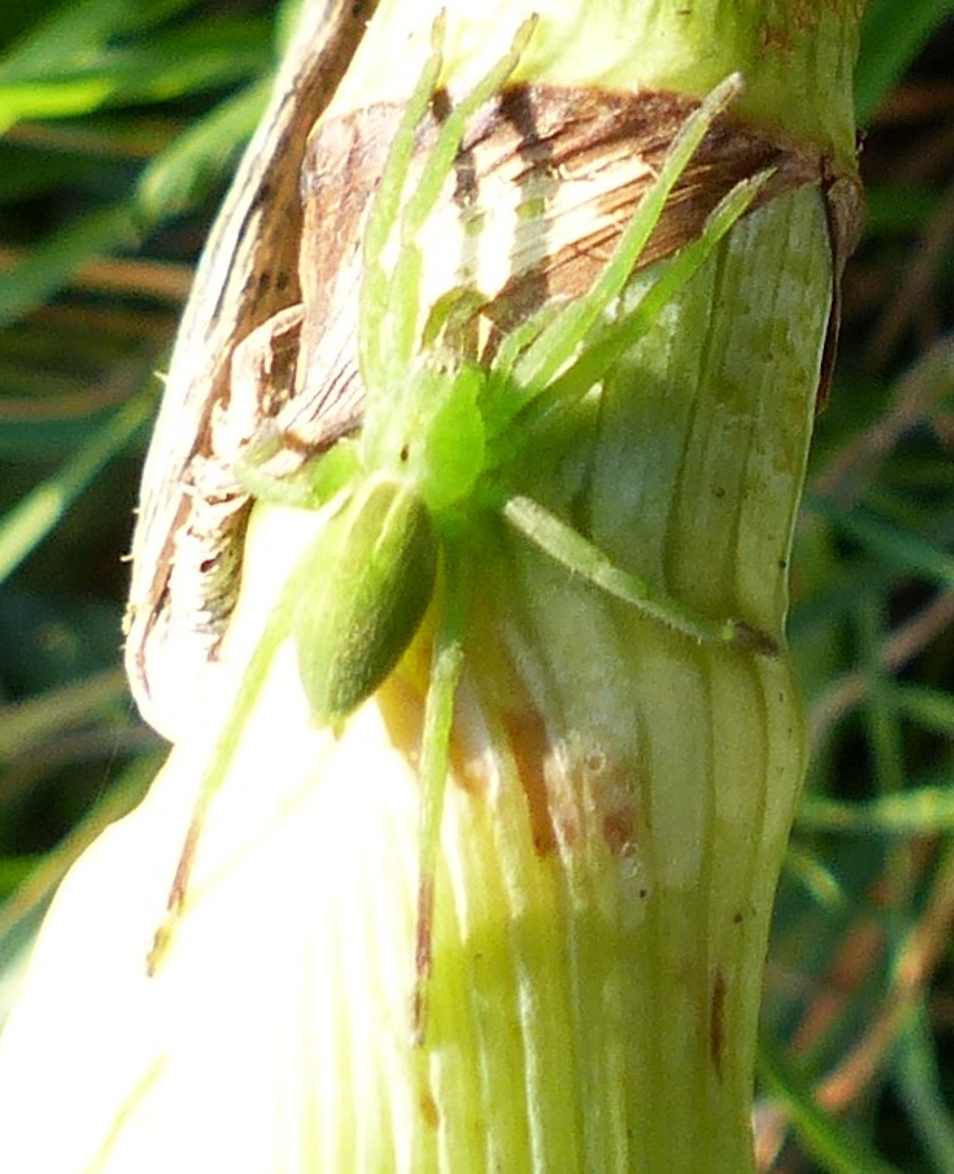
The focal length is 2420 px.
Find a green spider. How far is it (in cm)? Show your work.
Pixel: (451, 463)
Edges: (149, 967), (528, 22)
Size in pixels = √((528 − 149)² + (967 − 22)²) = 1018 px
Physical size ≈ 2.9 cm
Distance = focal length × physical size ÷ size in pixels = 2420 × 2.9 ÷ 1018 = 6.9 cm
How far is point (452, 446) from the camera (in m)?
0.071
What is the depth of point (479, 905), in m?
0.064
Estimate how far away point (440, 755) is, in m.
0.065
